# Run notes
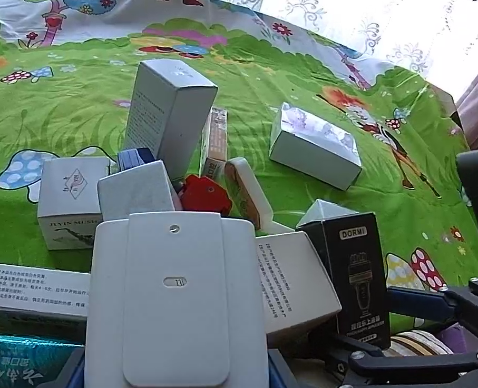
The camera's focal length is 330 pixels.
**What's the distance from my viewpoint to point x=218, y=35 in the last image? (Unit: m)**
Around 0.552 meters.

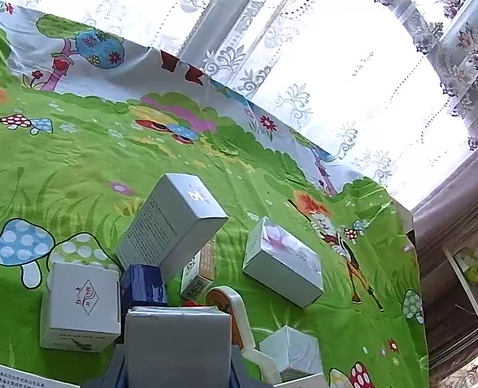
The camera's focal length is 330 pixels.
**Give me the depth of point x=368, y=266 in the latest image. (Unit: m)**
Around 0.577 meters.

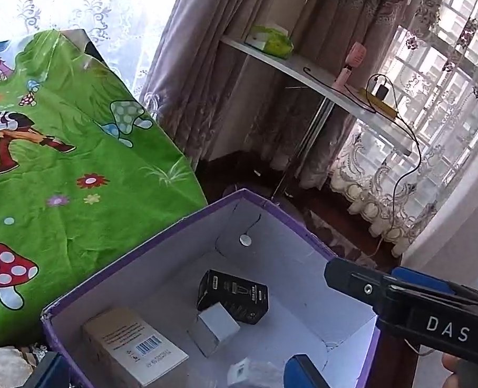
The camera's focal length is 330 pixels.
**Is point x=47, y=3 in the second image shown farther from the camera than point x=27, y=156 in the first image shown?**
Yes.

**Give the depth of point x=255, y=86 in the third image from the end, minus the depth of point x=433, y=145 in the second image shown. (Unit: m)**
-0.553 meters.

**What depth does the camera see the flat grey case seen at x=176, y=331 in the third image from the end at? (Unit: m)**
Around 0.092 meters.

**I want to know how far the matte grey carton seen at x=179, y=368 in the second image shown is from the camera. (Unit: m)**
Around 0.087 meters.

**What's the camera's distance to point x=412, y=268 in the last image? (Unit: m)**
Around 1.414 meters.

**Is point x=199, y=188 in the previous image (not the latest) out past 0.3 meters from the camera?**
No.

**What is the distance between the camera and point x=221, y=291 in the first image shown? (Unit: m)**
Around 0.103 meters.

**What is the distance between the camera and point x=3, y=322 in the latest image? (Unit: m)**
Around 0.177 meters.

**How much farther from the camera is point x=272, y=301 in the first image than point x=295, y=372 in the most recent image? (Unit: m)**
0.046 meters.

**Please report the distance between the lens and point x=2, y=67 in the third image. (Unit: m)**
Around 0.488 meters.

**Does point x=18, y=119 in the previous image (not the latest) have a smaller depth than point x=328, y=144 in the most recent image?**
Yes.

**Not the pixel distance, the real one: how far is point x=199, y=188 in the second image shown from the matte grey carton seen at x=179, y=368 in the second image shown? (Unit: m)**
Around 0.149 meters.

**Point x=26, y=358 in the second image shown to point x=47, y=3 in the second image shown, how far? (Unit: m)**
Around 0.640 meters.

